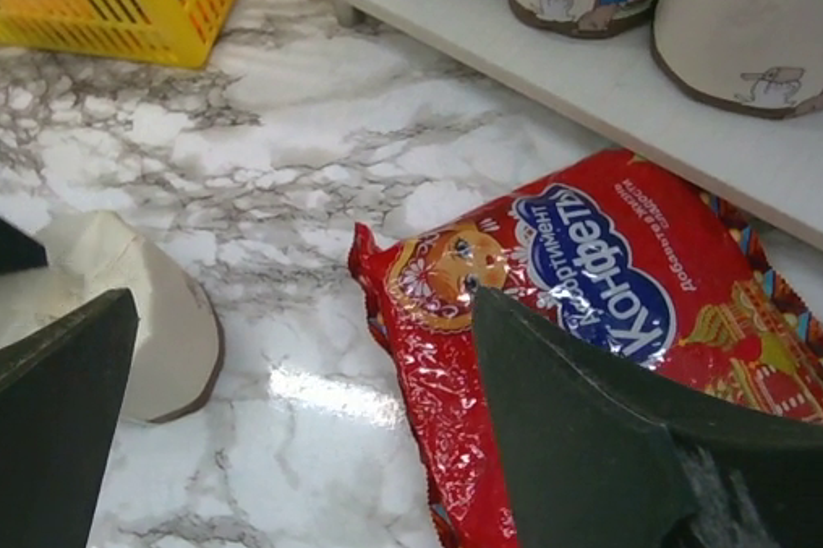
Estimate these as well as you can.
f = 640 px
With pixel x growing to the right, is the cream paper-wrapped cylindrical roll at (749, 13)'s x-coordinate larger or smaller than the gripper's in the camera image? larger
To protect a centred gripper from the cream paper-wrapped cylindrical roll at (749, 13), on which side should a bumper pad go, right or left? right
